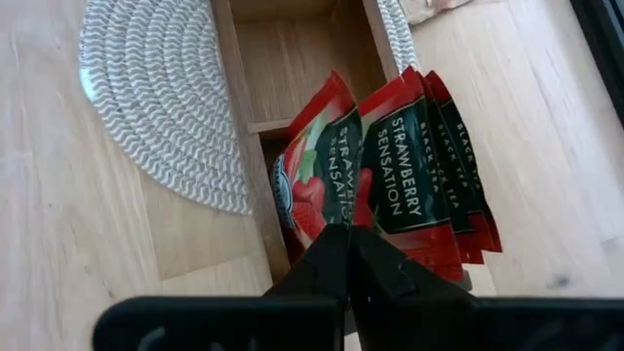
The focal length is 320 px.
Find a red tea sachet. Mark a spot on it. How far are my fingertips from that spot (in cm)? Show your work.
Where the fingertips would meet: at (344, 230), depth ≈ 10.9 cm
Red tea sachet: at (406, 196), depth ≈ 10.6 cm
Forward = object depth − fingertip depth = 10.6 − 10.9 = -0.3 cm
Right of the fingertips ≈ 2.1 cm
Down from the fingertips ≈ -1.2 cm
Distance = √(forward² + right² + down²) = √((-0.3)² + 2.1² + (-1.2)²) = 2.4 cm
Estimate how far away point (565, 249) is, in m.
0.213
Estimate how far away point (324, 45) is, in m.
0.191
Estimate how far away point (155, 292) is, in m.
0.160
